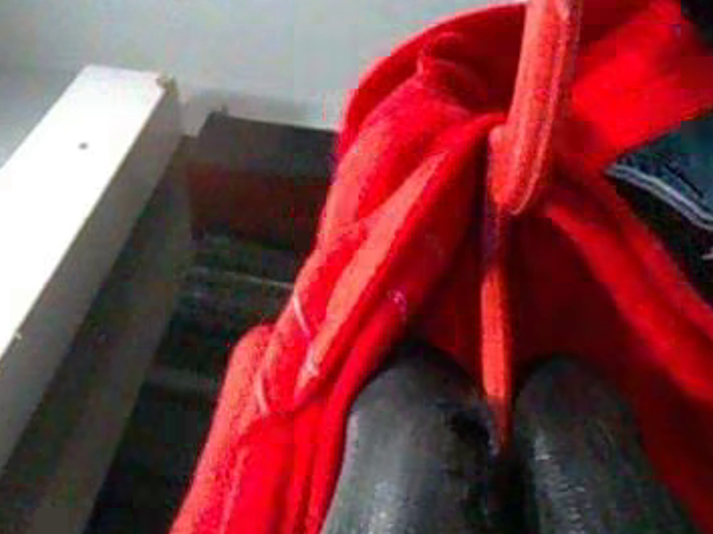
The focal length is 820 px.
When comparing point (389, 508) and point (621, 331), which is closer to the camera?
point (389, 508)

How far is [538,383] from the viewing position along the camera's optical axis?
0.08 metres

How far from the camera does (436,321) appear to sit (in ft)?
0.29

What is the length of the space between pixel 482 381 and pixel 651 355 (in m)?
0.02

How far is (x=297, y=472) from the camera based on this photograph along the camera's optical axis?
0.08 metres

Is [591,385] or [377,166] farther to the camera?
[377,166]

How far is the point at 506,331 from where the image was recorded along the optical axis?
89 millimetres

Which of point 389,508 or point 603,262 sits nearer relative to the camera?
point 389,508

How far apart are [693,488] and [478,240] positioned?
4.0cm

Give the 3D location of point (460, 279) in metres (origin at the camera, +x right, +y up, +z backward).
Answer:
(0.012, -0.001, -0.092)

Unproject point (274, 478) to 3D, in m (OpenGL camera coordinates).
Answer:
(-0.008, -0.020, -0.078)

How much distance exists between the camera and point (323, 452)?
3.10 inches

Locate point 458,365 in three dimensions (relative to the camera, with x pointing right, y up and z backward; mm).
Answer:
(11, -11, -86)

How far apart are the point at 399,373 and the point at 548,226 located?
0.03 metres

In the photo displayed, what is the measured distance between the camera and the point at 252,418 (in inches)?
3.22

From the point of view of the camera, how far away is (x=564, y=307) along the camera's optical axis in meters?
0.10

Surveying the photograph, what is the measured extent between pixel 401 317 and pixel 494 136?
0.03m

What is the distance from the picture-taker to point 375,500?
0.211ft

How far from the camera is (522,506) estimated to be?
0.07 m

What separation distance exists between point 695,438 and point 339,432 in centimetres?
4.7

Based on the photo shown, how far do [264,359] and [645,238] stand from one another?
48mm
